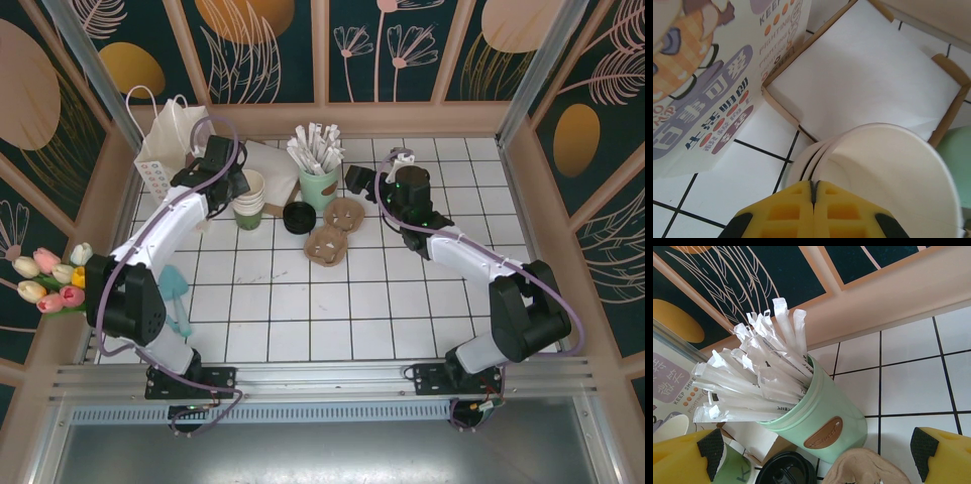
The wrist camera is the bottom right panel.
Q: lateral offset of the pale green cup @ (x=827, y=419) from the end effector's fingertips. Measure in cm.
Right: 1.6 cm

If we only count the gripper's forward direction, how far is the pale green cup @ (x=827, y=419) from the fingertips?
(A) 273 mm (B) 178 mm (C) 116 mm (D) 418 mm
C

